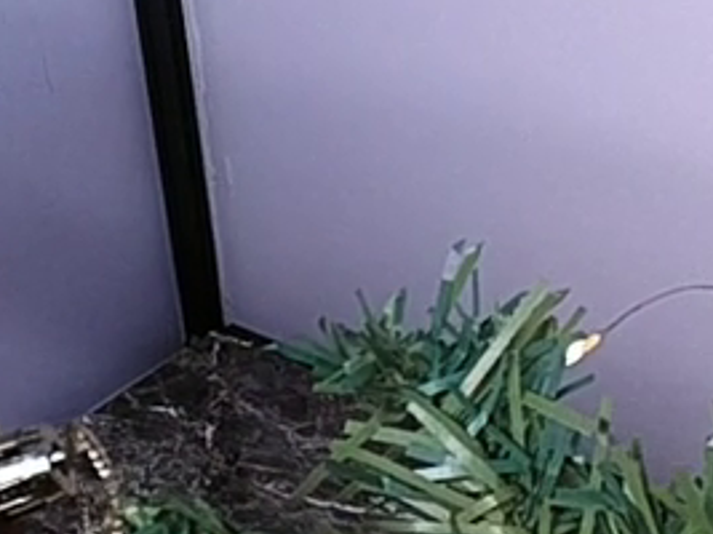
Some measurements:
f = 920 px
Prompt: Which sits further from the lens, the point at (137, 420) or the point at (473, 113)?
Response: the point at (137, 420)

Prompt: Which sits further from the lens, the point at (612, 166) or the point at (225, 57)?
Response: the point at (225, 57)

Prompt: Which sits further from the lens, the point at (578, 161) or the point at (92, 121)?
Response: the point at (92, 121)

Prompt: i need the depth for the point at (244, 487)
Response: 66.9 cm

Prompt: Find the distance between the point at (612, 166) and the point at (137, 420).
Response: 42.8 cm

